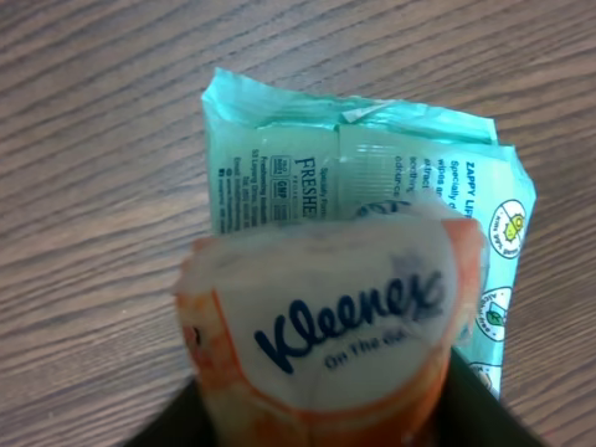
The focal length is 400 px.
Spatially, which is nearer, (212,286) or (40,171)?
(212,286)

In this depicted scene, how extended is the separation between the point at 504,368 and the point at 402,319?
190mm

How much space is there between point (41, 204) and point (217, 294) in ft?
0.539

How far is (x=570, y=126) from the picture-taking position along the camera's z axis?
19.8cm

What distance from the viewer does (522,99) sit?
0.196 meters

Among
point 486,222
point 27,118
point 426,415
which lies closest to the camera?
point 426,415

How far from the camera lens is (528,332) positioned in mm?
210

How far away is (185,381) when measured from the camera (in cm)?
20.3

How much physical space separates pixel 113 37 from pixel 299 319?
176 mm

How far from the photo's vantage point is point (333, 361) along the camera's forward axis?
0.060m

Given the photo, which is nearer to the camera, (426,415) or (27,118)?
(426,415)

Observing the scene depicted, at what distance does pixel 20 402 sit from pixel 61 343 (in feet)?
0.117

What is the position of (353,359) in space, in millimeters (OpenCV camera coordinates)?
(8, 21, 60)

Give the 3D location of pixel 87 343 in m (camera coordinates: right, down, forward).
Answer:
(-0.100, 0.057, 0.199)

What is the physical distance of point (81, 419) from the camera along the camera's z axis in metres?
0.203

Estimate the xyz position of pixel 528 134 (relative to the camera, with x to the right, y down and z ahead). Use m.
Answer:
(0.118, -0.045, 0.198)

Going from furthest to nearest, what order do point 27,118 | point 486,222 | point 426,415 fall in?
point 27,118 → point 486,222 → point 426,415

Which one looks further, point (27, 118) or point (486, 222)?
point (27, 118)

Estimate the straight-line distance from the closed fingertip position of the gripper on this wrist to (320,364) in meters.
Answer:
0.037

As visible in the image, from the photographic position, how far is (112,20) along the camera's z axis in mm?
183

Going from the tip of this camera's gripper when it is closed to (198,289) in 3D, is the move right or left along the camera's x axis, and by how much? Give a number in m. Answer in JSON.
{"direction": "left", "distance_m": 0.021}

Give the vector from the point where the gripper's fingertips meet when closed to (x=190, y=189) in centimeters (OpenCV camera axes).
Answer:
(-5.5, -5.0, 9.8)

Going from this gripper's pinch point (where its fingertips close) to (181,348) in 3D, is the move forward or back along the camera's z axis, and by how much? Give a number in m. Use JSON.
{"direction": "forward", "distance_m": 0.106}

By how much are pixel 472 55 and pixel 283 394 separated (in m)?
0.191

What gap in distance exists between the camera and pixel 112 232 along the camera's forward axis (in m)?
0.193

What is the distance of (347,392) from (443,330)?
0.061 ft

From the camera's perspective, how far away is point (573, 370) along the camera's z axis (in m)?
0.215
